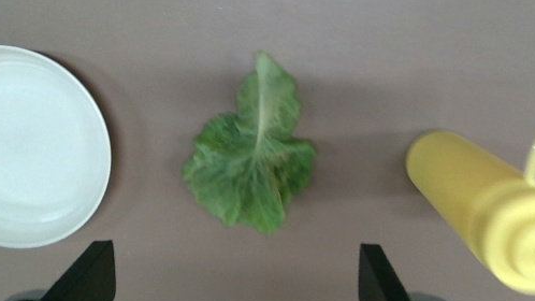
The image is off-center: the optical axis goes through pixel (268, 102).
Tell me the x, y, z offset in m from the gripper's fingertips to the green lettuce leaf, along camera axes x right, y down, z forward.
(-0.008, 0.002, 0.228)
In m, what is the displacement from the camera's optical center to the yellow squeeze bottle? Use the axes x right, y down, z forward.
(0.148, 0.076, 0.234)
